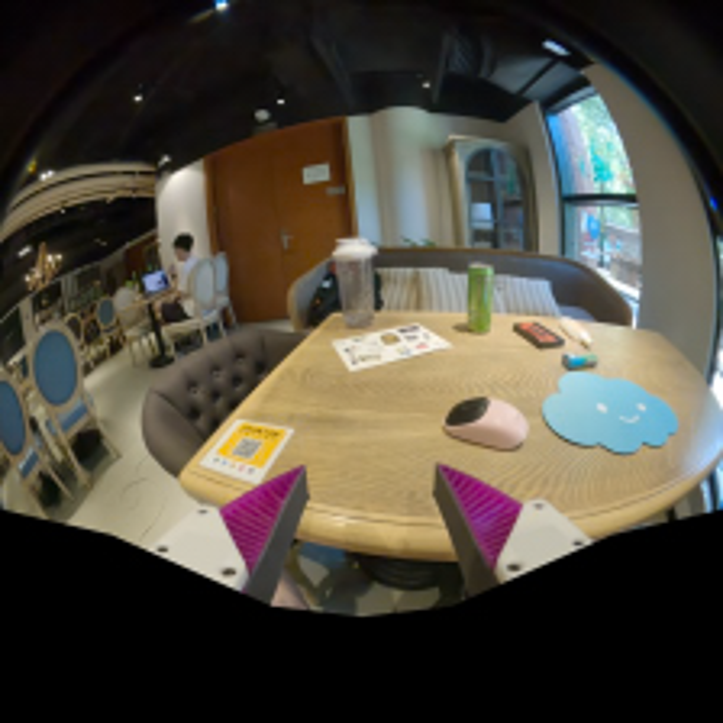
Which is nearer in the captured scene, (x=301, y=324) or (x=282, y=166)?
(x=301, y=324)

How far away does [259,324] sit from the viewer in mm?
3475

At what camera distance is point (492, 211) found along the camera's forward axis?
224.5 cm

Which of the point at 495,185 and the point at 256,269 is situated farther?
the point at 256,269

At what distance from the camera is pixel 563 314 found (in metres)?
1.183

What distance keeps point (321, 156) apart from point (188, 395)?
124.15 inches

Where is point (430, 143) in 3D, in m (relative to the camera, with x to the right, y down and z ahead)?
(0.748, -2.362, 2.314)

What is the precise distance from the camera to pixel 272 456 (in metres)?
0.315

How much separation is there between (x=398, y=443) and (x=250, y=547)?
0.262 metres

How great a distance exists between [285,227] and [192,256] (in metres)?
1.264

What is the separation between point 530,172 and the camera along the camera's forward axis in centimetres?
197.7

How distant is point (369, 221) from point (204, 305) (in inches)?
76.13

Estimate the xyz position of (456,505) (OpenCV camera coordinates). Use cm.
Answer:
(4.1, 6.3, 10.7)

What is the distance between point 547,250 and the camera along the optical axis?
215.2 centimetres

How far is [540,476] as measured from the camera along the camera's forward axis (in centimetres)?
24.0

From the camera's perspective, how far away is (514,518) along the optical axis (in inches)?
3.35

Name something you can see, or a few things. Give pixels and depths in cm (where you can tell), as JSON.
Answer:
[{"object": "blue mat", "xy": [611, 414]}, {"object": "table", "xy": [356, 453], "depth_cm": 31.5}]

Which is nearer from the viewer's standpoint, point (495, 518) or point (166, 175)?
point (495, 518)
